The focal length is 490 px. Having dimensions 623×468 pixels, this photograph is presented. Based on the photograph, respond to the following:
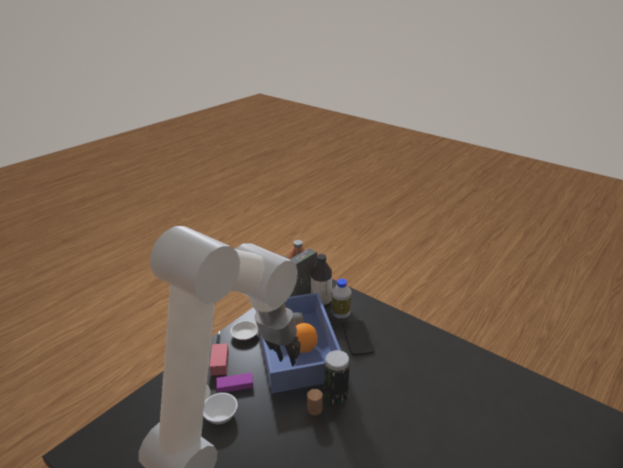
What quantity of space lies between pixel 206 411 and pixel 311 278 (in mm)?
522

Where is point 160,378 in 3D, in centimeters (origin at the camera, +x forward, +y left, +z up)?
(135.2, 41.2, -39.7)

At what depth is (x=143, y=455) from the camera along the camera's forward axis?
36.26 inches

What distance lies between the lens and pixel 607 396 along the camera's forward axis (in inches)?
96.18

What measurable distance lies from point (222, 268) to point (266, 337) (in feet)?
1.113

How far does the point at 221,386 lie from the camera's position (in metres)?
1.299

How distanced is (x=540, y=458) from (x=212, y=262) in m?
0.915

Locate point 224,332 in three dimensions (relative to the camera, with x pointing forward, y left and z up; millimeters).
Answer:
(1509, 266, -303)

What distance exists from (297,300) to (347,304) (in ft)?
0.525

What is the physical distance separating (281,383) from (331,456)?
0.767 ft

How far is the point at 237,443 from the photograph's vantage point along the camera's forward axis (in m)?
1.176

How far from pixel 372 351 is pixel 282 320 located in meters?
0.472

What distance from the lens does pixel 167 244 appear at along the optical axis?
0.794 m

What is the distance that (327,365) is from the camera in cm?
121.6

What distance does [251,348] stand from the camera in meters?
1.451

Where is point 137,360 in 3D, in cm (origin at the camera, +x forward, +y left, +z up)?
(268.3, 94.0, -68.8)

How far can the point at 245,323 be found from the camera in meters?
1.523

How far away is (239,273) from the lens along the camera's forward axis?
33.91 inches
